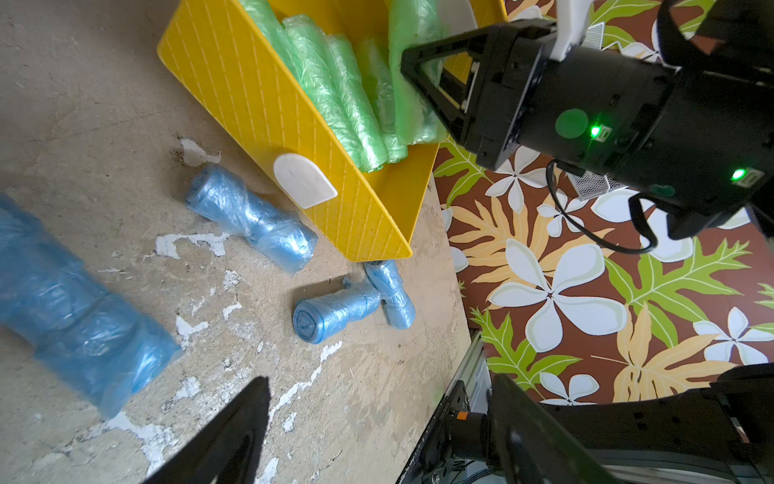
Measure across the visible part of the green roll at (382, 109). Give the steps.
Real span ≈ 11.4 cm
Edges: (368, 38), (394, 162)
Apparent span = √((394 − 368)² + (162 − 38)²) = 127 px
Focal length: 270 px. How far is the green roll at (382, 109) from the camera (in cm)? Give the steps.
Distance = focal length × real span / apparent span = 270 × 11.4 / 127 = 24.2 cm
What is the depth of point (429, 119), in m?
0.209
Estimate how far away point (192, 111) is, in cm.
22.1
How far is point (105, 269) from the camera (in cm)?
16.1
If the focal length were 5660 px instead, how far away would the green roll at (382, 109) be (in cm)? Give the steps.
Distance = focal length × real span / apparent span = 5660 × 11.4 / 127 = 508.1 cm
